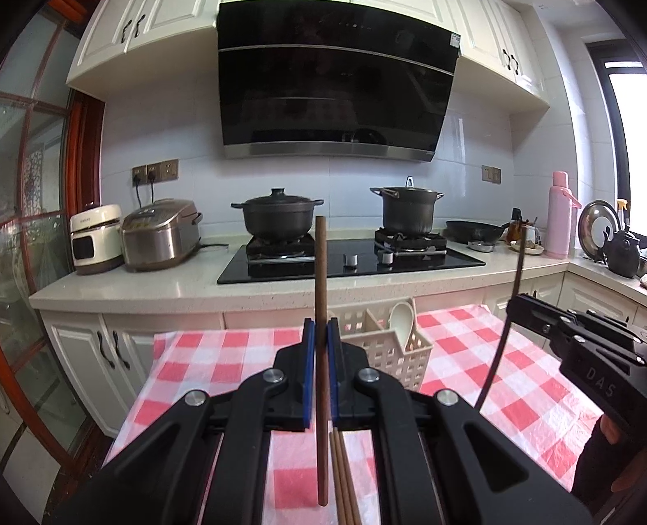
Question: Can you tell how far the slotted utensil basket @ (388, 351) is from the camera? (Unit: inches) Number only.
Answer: 11.5

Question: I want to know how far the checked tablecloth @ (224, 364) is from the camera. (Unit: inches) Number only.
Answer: 17.1

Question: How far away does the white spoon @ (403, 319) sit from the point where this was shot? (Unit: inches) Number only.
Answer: 14.2

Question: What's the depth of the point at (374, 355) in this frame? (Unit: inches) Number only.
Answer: 11.3

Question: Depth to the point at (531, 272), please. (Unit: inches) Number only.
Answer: 26.4

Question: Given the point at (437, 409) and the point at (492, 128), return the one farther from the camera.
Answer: point at (492, 128)

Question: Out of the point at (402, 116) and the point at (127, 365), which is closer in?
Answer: point at (127, 365)

